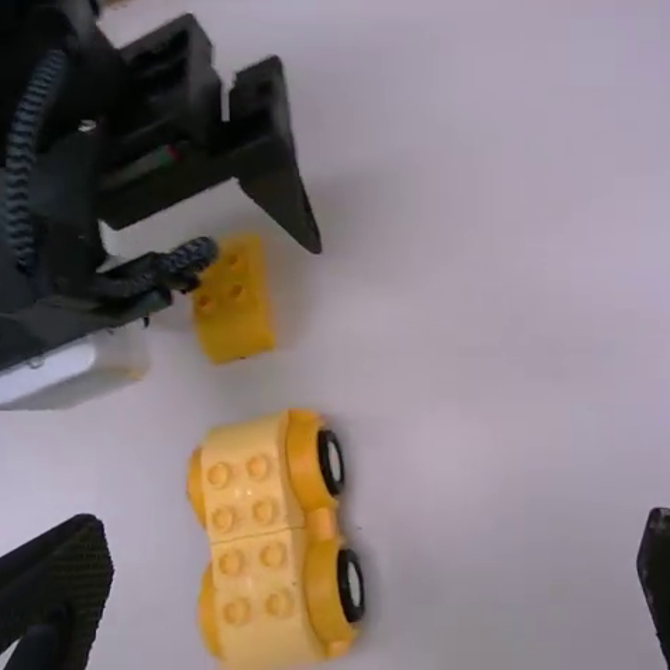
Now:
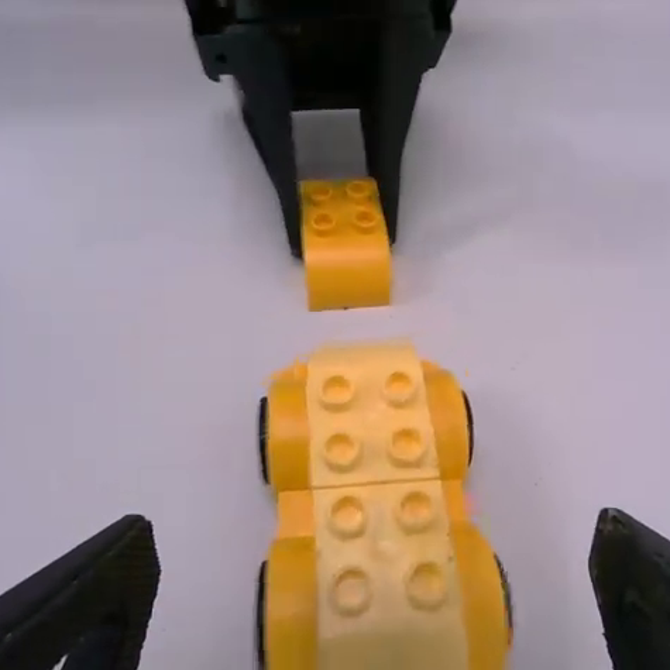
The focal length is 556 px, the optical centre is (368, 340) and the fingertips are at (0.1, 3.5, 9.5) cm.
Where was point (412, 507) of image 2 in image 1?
[270, 552]
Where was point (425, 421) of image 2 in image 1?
[277, 488]
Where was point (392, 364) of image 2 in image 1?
[254, 449]
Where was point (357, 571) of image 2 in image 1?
[238, 599]
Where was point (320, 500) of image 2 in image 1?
[215, 552]
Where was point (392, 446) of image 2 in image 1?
[254, 513]
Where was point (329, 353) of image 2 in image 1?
[215, 440]
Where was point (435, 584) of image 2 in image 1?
[284, 602]
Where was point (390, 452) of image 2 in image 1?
[253, 517]
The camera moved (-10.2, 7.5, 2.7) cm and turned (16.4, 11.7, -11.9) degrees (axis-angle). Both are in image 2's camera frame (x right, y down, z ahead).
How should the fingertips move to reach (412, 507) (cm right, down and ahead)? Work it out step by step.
Match in image 1: (270, 552)
Lens distortion: small
With the camera's turn undone = (270, 552) rotated by (-16.4, -11.7, 11.9) degrees = (44, 742)
Shift in x = 44 - 412 = -368 px
Pixels from centre = 44 - 368 = -324 px
Depth = (focal length * move right - pixels from centre * move ahead) / shift = (556 * (-10.2) - (-324) * 2.7) / (-368) = (-5671.2 - (-874.8)) / (-368) = -4796.4 / (-368) = 13.0 cm
Right of the camera = (x - centre x) * depth / focal length = (412 - 368) * 13.0 / 556 = 1.0 cm
Down from the camera = (y - centre y) * depth / focal length = (507 - 340) * 13.0 / 556 = 3.9 cm
Offset = (right, down, depth) - fingertips = (1.0, 3.9, 13.0) - (0.1, 3.5, 9.5) = (0.9, 0.4, 3.5) cm
Between the fingers? no
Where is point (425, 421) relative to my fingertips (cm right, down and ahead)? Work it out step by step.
Match in image 1: (277, 488)
Lens distortion: small
With the camera's turn undone = (277, 488) rotated by (-16.4, -11.7, 11.9) degrees = (80, 654)
Shift in x = 80 - 425 = -345 px
Pixels from centre = 80 - 368 = -288 px
Depth = (focal length * move right - pixels from centre * move ahead) / shift = (556 * (-10.2) - (-288) * 2.7) / (-345) = (-5671.2 - (-777.6)) / (-345) = -4893.6 / (-345) = 14.2 cm
Right of the camera = (x - centre x) * depth / focal length = (425 - 368) * 14.2 / 556 = 1.5 cm
Down from the camera = (y - centre y) * depth / focal length = (421 - 340) * 14.2 / 556 = 2.1 cm
Offset = (right, down, depth) - fingertips = (1.5, 2.1, 14.2) - (0.1, 3.5, 9.5) = (1.4, -1.4, 4.7) cm
Between the fingers? no
